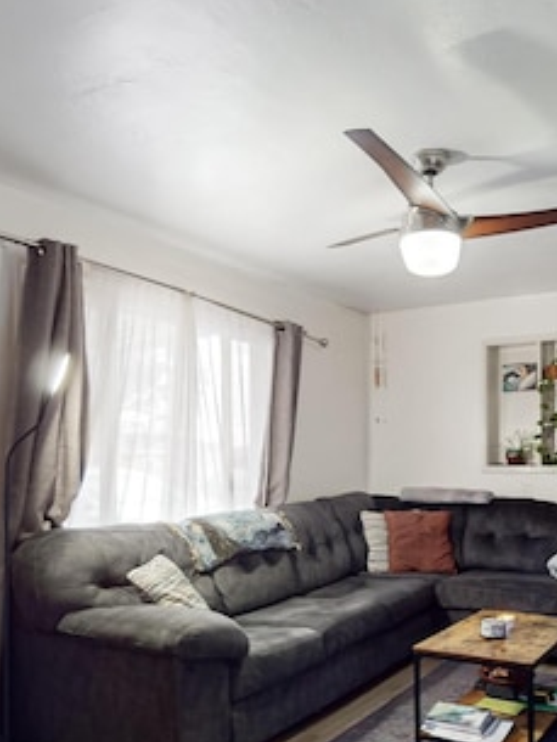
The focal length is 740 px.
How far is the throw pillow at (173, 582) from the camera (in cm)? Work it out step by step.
Edges: (151, 557), (208, 610)
True span ≈ 33.2 cm
Span in pixels = √((208 − 151)² + (610 − 557)²) = 78 px
Depth = focal length × true span ÷ span in pixels = 740 × 33.2 ÷ 78 = 315.0 cm
